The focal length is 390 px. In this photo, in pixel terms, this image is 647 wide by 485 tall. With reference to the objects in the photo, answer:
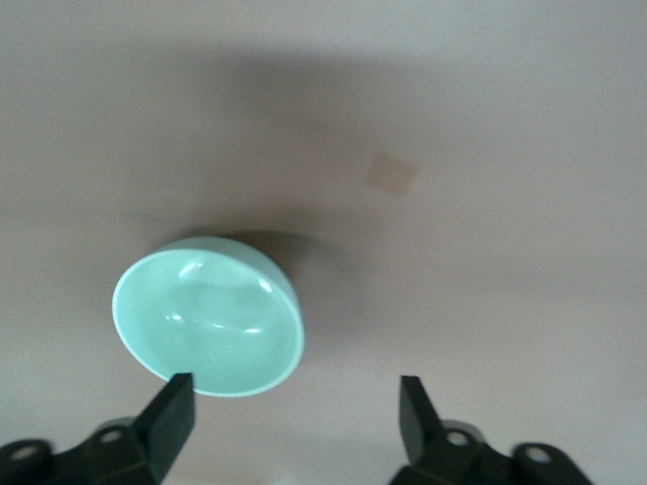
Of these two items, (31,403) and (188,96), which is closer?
(188,96)

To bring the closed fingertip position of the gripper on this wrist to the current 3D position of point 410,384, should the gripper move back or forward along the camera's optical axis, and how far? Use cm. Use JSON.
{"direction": "back", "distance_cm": 2.5}

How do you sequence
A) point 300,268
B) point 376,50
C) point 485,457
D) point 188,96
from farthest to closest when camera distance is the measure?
point 300,268, point 188,96, point 376,50, point 485,457

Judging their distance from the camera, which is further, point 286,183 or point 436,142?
point 286,183

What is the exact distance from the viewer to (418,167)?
0.851ft

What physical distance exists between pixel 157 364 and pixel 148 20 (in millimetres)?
234

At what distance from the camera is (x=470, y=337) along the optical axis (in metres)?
0.327

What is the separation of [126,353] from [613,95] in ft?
1.404

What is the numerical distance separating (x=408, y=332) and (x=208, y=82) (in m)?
0.242

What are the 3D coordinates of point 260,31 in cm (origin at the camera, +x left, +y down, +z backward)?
(3.8, -12.4, -22.7)

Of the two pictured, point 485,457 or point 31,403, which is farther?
point 31,403

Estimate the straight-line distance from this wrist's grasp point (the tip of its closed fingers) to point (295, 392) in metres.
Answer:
0.228

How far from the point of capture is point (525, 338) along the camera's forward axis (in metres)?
0.323

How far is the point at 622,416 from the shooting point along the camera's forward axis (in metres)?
0.360

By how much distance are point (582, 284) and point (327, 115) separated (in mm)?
229

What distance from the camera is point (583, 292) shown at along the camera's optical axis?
29.7 cm

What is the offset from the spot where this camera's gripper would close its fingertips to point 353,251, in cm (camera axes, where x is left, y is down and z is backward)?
(-3.1, -5.5, -13.0)

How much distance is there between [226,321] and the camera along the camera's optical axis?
12.70 inches

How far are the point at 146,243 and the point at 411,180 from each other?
0.207m

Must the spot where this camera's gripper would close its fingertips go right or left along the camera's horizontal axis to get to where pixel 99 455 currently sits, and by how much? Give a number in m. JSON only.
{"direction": "left", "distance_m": 0.048}

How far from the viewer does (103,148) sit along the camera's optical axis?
0.268 meters

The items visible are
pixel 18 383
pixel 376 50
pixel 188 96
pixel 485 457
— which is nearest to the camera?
pixel 485 457

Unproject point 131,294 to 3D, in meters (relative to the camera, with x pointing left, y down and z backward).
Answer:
(0.137, 0.036, -0.274)

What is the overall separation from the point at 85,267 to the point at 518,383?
15.22 inches

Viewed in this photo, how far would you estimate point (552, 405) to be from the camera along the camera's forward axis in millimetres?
360

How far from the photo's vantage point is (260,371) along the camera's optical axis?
0.992 ft

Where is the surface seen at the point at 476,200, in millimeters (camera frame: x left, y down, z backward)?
(-103, -30, -268)
